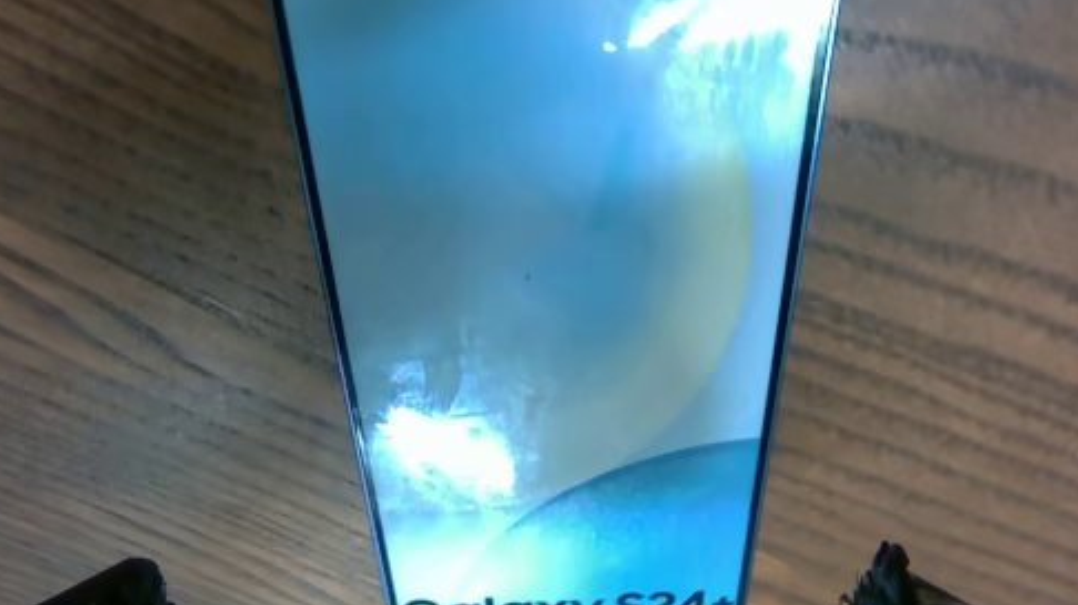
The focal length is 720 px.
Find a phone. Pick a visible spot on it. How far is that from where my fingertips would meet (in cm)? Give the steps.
Where the fingertips would meet: at (516, 601), depth ≈ 9.5 cm
Phone: at (557, 98), depth ≈ 10.0 cm
Ahead = object depth − fingertip depth = 10.0 − 9.5 = 0.5 cm
Right of the fingertips ≈ 0.6 cm
Down from the fingertips ≈ -6.8 cm
Total distance = √(ahead² + right² + down²) = √(0.5² + 0.6² + (-6.8)²) = 6.8 cm
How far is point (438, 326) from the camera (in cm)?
11.9
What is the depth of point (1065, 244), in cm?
12.3
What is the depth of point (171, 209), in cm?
11.8
